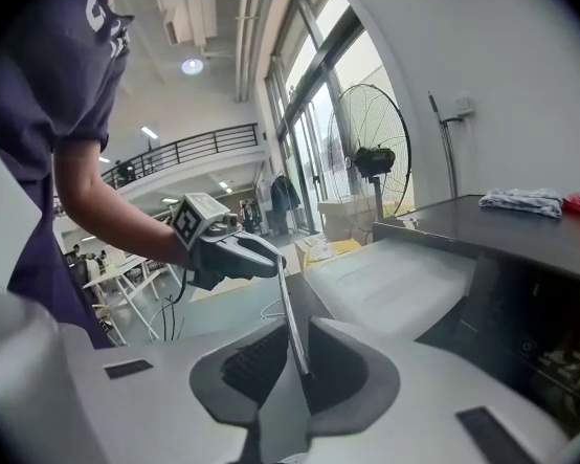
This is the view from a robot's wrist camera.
depth reading for point [334, 229] ... 1.55 m.
depth reading for point [296, 90] ... 2.18 m.
depth reading for point [317, 170] ... 2.60 m.
depth reading for point [276, 98] ... 3.42 m.
depth reading for point [291, 101] ... 2.47 m.
depth reading for point [367, 96] ... 1.16 m.
direct distance point [291, 101]–point [425, 203] ... 2.96 m.
